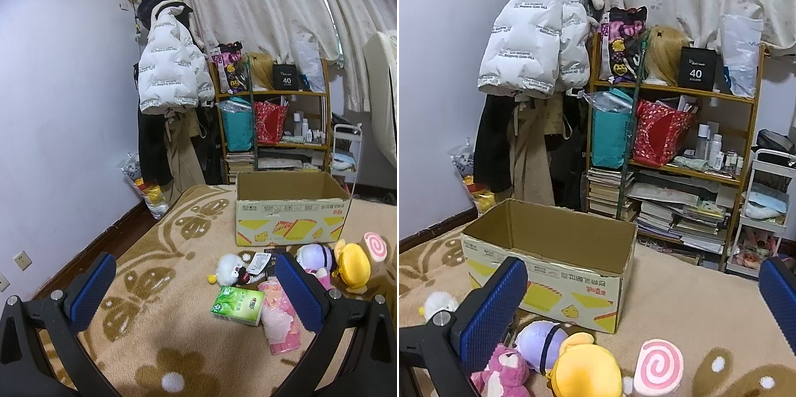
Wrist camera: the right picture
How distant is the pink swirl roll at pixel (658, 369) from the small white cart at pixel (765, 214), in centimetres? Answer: 87.6 centimetres.
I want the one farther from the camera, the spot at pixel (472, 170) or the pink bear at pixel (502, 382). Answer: The spot at pixel (472, 170).
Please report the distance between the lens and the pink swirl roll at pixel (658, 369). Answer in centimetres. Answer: 25.8 centimetres.
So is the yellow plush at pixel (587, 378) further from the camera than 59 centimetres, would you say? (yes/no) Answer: No.
